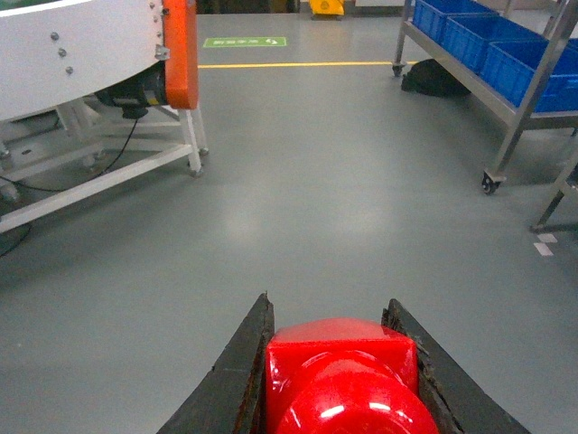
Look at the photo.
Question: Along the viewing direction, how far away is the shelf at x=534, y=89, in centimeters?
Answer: Approximately 136.6cm.

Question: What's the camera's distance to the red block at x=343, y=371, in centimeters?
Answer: Approximately 6.7cm.

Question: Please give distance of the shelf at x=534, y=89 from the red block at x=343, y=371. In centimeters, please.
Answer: Approximately 167.7cm.

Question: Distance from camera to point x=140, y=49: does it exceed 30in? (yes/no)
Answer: Yes.

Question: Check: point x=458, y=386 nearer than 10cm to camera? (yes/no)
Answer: Yes.

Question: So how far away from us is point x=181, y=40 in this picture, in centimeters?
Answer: Approximately 131.1cm.

